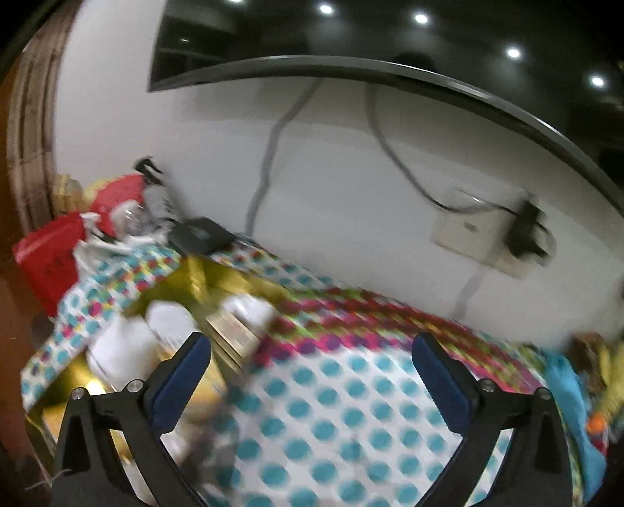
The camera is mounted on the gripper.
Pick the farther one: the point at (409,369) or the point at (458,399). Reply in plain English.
That's the point at (409,369).
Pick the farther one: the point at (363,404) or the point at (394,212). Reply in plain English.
That's the point at (394,212).
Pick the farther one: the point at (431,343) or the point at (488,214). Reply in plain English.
That's the point at (488,214).
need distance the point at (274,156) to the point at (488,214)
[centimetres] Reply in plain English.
They're about 33.1 centimetres apart.
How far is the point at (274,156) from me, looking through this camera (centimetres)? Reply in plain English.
35.3 centimetres.
